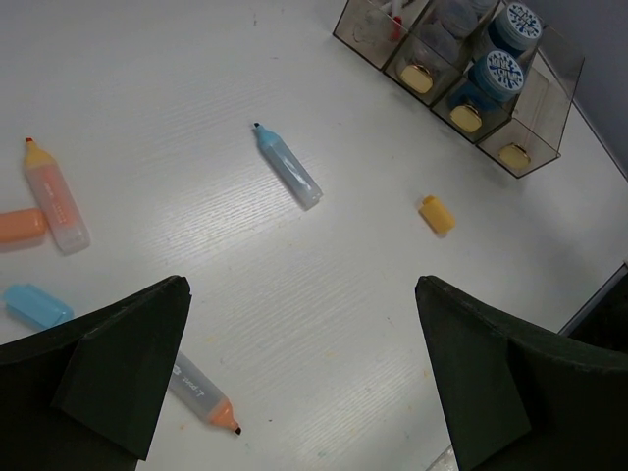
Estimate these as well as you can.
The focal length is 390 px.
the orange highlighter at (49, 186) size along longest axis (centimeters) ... 10.5
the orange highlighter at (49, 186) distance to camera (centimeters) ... 30.7
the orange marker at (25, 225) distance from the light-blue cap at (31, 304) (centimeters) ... 6.2
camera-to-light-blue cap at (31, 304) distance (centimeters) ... 27.7
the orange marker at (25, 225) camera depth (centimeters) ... 29.0
